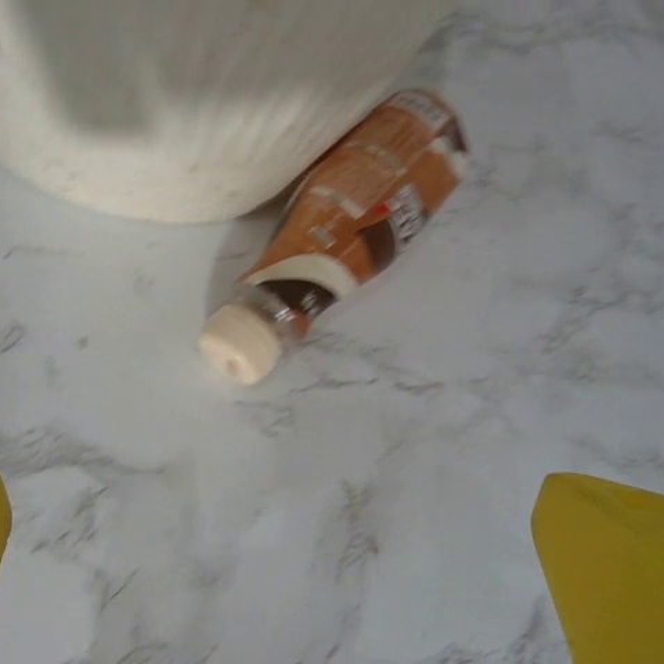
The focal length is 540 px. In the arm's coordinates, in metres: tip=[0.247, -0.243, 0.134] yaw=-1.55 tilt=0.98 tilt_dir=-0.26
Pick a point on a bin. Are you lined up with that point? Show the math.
Bin: at (170, 125)
Where the gripper would land if lowered straight down: (142, 531)
Offset right in the picture ≈ -0.016 m (measured parallel to the ground, though from here the point appears right of the landing spot)
Offset up in the picture ≈ 0.128 m
Picture right, in the arm's axes = (cos(yaw), sin(yaw)) = (cos(-1.55), sin(-1.55)) = (0.021, -1.000)
Picture up, in the arm's axes = (-sin(yaw), cos(yaw)) = (1.000, 0.021)
Move = offset right · picture right + offset up · picture up = -0.016 · (0.021, -1.000) + 0.128 · (1.000, 0.021) = (0.128, 0.019) m
Target = tip + move = (0.247, -0.243) + (0.128, 0.019) = (0.375, -0.224) m
Length of the move = √(0.128² + 0.019²) = 0.129 m
Lined up (within 0.02 m)? 0.129 ≥ 0.02, so no
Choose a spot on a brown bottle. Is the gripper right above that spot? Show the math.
Brown bottle: at (357, 208)
Where the gripper would land if lowered straight down: (142, 531)
Offset right in the picture ≈ 0.068 m
Offset up in the picture ≈ 0.129 m
Picture right, in the arm's axes = (cos(yaw), sin(yaw)) = (cos(-1.55), sin(-1.55)) = (0.021, -1.000)
Picture up, in the arm's axes = (-sin(yaw), cos(yaw)) = (1.000, 0.021)
Move = offset right · picture right + offset up · picture up = 0.068 · (0.021, -1.000) + 0.129 · (1.000, 0.021) = (0.130, -0.065) m
Target = tip + move = (0.247, -0.243) + (0.130, -0.065) = (0.377, -0.308) m
Length of the move = √(0.130² + (-0.065)²) = 0.145 m
Lined up (within 0.02 m)? 0.145 ≥ 0.02, so no
